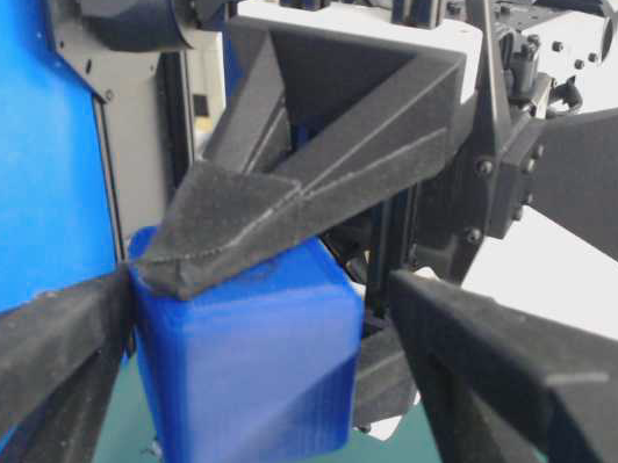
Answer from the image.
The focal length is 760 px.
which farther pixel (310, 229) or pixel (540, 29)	pixel (540, 29)
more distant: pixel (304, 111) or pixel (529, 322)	pixel (304, 111)
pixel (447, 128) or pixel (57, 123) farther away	pixel (57, 123)
